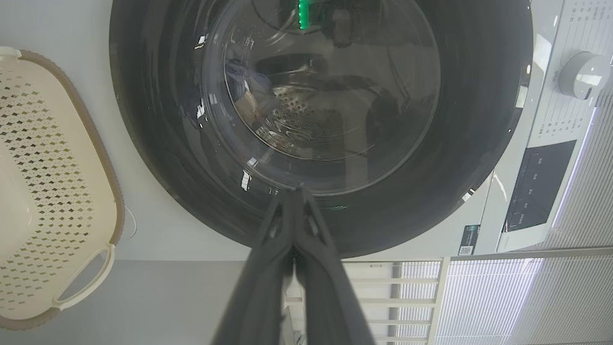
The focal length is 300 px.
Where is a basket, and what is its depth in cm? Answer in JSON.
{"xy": [15, 203], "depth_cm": 44.9}
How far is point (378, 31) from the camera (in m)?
0.351
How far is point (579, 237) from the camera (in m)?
0.728
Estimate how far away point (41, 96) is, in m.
0.397
